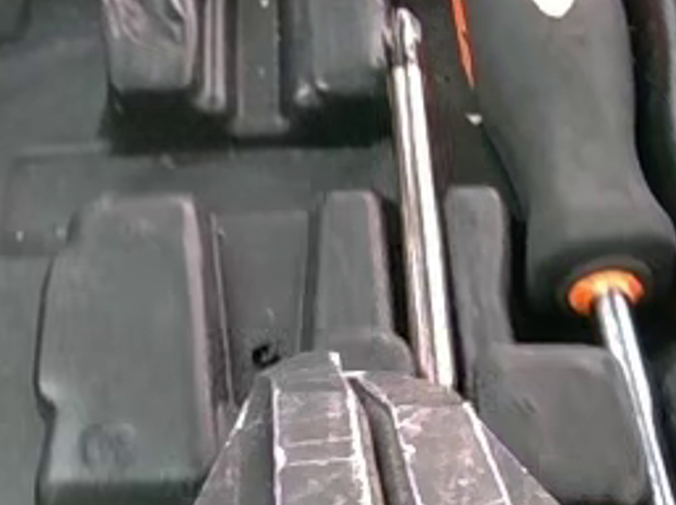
The orange-black handled screwdriver seen at (x=564, y=85) sits 14.9 cm from the camera.
The distance between the lens and pixel (x=269, y=343) is 13.2 cm.
The actual distance between pixel (x=485, y=466) and the orange-black handled screwdriver seen at (x=564, y=85) is close to 8.5 cm.
When pixel (x=235, y=3) and pixel (x=3, y=480) are compared by distance to the camera, the closer is pixel (x=3, y=480).
The scene depth at pixel (x=159, y=119) is 16.0 cm.
From pixel (x=269, y=343) to pixel (x=164, y=59) it is 5.2 cm.
In this photo, of pixel (x=485, y=466) and pixel (x=164, y=59), the more distant one is pixel (x=164, y=59).
The vector from pixel (x=235, y=3) to pixel (x=159, y=119) has a length of 2.8 cm.
